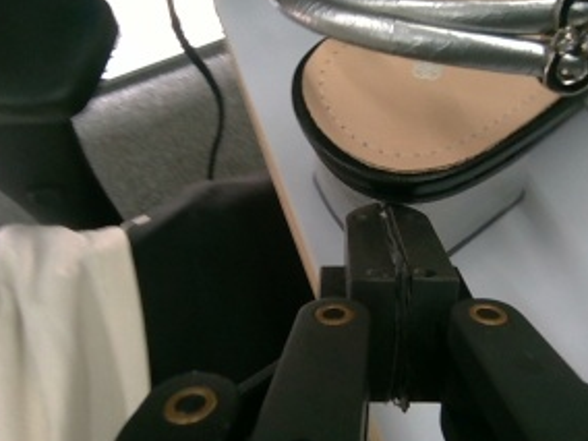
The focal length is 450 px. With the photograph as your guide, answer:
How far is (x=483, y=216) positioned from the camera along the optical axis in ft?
0.45

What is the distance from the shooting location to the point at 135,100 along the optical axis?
1147mm

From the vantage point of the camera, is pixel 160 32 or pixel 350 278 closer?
pixel 350 278

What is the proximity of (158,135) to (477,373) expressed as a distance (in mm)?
1101

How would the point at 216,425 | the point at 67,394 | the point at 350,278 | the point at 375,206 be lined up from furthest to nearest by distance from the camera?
the point at 67,394 > the point at 375,206 > the point at 350,278 > the point at 216,425

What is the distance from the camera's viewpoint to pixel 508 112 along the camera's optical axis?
9.0 cm

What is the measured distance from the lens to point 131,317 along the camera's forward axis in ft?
0.77

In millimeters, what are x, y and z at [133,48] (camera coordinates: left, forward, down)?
(409, 1205, -444)

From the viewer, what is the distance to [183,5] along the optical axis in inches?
48.70

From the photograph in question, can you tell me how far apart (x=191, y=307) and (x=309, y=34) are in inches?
5.55

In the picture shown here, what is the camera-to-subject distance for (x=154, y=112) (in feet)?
3.66

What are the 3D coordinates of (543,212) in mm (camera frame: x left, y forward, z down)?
(-78, 132, -3)

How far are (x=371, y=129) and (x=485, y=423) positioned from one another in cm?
6.0

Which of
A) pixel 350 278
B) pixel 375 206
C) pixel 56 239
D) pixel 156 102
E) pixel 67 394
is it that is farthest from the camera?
pixel 156 102

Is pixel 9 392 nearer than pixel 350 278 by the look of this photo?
No

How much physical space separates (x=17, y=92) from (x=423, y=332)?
0.24m

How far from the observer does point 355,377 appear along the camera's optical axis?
0.06 metres

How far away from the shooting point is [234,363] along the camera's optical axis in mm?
216

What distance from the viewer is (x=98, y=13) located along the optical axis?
26.1 centimetres

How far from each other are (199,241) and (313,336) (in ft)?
0.62

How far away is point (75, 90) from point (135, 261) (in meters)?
0.09

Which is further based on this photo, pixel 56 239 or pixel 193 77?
pixel 193 77

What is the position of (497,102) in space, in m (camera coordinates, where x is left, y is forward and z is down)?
(-0.044, 0.092, -0.025)
